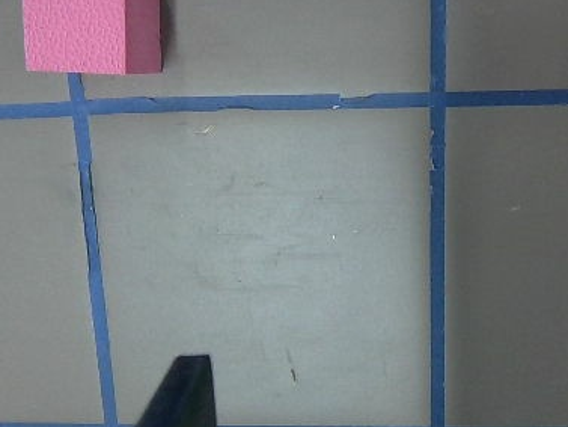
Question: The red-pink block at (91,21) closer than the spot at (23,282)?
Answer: yes

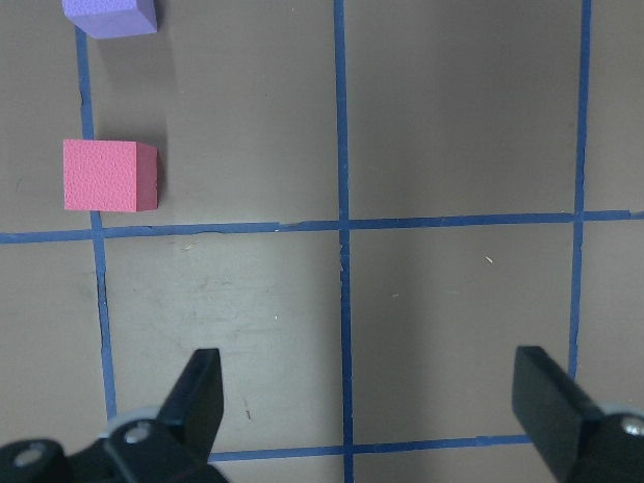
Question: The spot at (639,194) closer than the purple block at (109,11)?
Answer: no

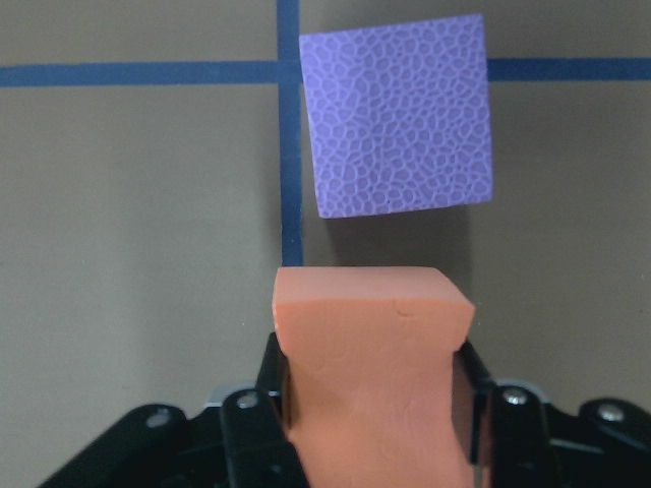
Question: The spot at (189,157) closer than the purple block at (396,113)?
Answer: no

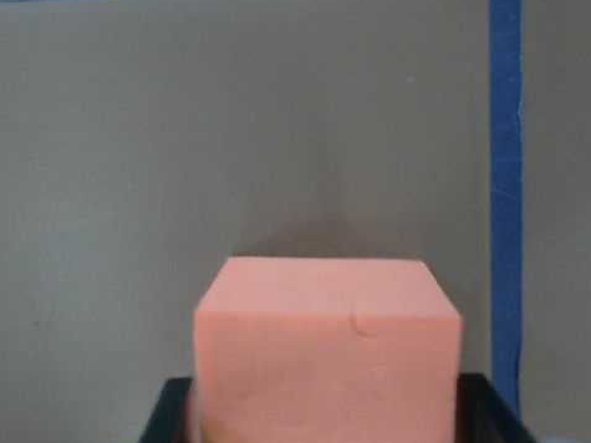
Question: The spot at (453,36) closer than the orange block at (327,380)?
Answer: no

